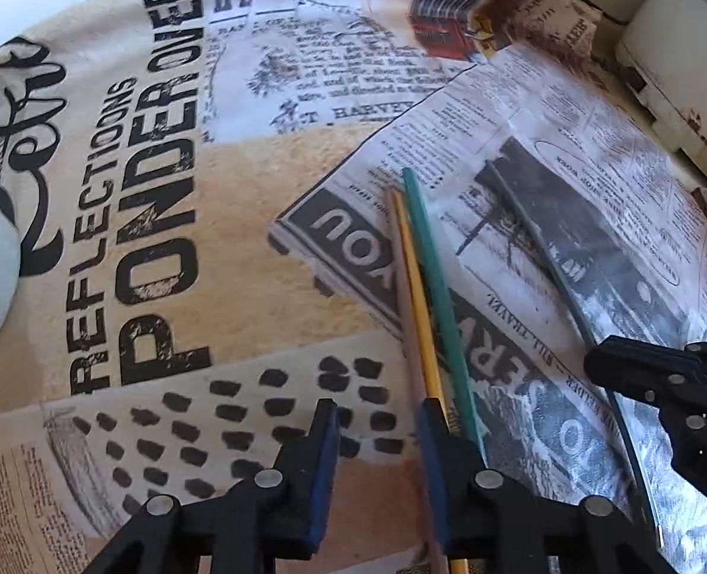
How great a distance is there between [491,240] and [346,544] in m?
0.144

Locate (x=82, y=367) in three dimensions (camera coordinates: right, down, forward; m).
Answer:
(-0.117, 0.031, 0.122)

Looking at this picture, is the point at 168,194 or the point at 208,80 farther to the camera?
the point at 208,80

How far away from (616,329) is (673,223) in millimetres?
134

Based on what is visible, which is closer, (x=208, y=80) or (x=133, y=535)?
(x=133, y=535)

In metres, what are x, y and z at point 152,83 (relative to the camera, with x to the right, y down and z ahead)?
(-0.136, -0.139, 0.190)

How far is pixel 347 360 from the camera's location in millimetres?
134

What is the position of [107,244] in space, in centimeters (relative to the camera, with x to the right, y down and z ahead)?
(-11.7, -2.3, 14.3)

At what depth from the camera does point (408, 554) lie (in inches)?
4.20

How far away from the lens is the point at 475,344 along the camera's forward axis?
140 mm

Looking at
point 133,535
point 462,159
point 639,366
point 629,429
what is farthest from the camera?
point 462,159

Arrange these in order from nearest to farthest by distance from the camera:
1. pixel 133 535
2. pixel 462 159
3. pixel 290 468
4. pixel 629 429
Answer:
pixel 133 535
pixel 290 468
pixel 629 429
pixel 462 159

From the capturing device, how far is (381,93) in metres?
0.197

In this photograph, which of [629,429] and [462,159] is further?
[462,159]

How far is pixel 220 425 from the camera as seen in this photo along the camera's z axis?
120 millimetres

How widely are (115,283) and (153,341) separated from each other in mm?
35

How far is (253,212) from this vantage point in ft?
0.509

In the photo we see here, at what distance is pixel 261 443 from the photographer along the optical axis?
0.392ft

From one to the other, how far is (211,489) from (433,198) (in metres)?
0.157

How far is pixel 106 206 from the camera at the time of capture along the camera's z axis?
0.151 meters

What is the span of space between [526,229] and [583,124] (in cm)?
14.1

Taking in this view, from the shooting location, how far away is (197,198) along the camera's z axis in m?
0.156

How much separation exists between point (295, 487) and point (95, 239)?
149mm
